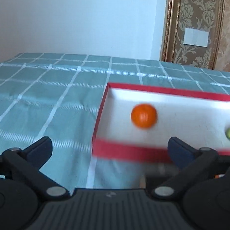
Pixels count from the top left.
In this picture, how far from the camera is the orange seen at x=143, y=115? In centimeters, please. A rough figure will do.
28

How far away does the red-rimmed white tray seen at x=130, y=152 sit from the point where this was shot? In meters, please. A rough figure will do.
0.22

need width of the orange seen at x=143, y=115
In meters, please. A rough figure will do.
0.04

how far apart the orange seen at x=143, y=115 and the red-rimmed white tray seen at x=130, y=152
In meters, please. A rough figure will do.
0.08

